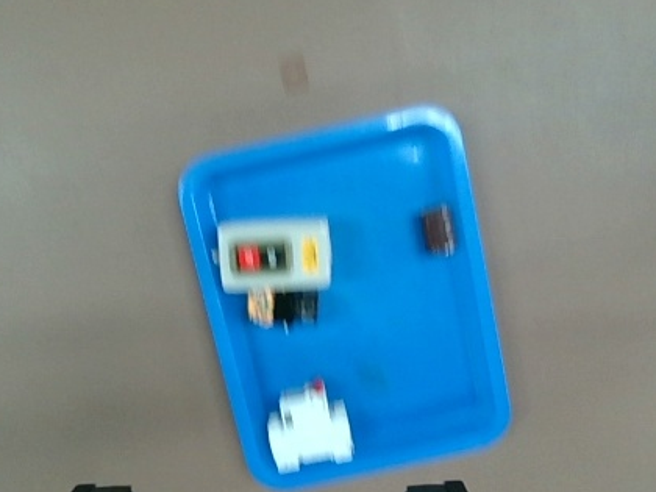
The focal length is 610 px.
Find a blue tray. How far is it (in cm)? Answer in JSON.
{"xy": [402, 344], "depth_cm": 60.5}
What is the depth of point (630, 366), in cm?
61.1
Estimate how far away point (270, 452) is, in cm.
59.9
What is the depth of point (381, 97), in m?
0.566
